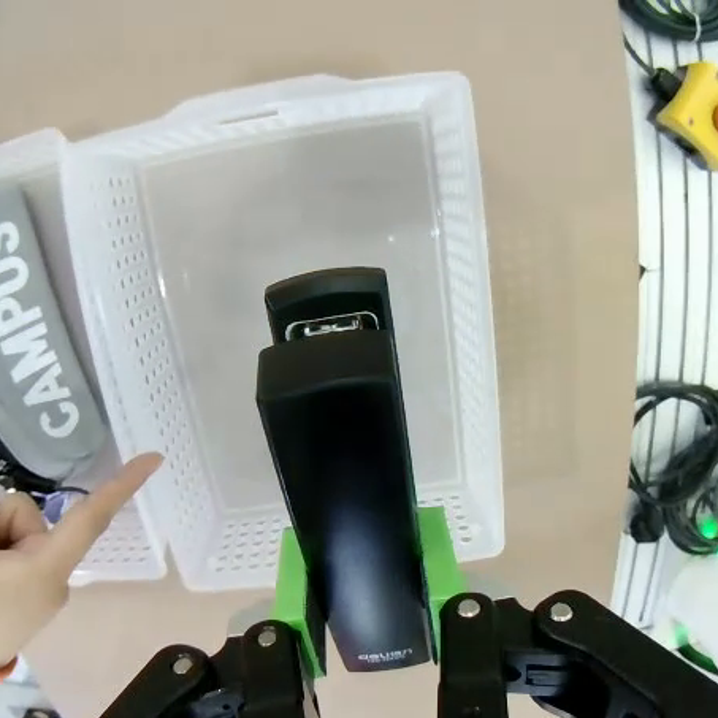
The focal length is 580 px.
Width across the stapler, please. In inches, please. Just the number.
1.0
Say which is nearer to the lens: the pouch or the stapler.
stapler
